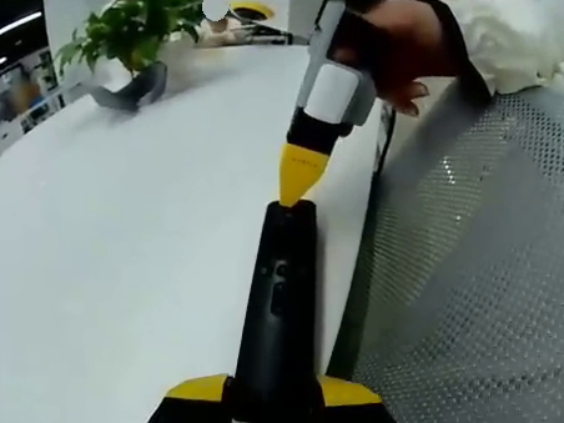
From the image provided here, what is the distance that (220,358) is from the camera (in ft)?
0.400

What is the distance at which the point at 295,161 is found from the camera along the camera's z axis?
0.484 feet

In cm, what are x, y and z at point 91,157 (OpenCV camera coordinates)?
(-28.0, -9.0, 31.3)

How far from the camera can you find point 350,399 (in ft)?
0.234

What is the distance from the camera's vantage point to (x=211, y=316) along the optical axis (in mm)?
141

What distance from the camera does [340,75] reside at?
11.6cm

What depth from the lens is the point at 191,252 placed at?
0.178m

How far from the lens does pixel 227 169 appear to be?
25.7 cm

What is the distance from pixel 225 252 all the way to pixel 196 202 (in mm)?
65

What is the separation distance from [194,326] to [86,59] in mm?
688

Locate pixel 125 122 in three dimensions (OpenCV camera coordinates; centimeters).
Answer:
(-28.4, -17.3, 40.6)

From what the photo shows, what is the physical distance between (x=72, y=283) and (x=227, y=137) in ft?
0.770

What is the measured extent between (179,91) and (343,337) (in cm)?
58.7

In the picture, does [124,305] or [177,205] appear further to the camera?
[177,205]

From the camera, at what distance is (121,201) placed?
8.95 inches

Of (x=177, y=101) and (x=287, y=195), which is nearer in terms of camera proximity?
(x=287, y=195)

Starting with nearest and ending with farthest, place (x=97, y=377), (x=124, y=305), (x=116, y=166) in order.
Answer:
(x=97, y=377) → (x=124, y=305) → (x=116, y=166)

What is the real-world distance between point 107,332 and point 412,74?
0.860 feet

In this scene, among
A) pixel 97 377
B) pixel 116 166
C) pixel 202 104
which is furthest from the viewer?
pixel 202 104

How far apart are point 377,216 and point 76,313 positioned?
251 mm

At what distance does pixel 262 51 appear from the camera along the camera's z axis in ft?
3.246

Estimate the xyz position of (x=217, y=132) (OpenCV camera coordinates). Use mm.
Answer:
(-82, -103, 325)

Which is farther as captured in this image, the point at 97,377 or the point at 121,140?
the point at 121,140
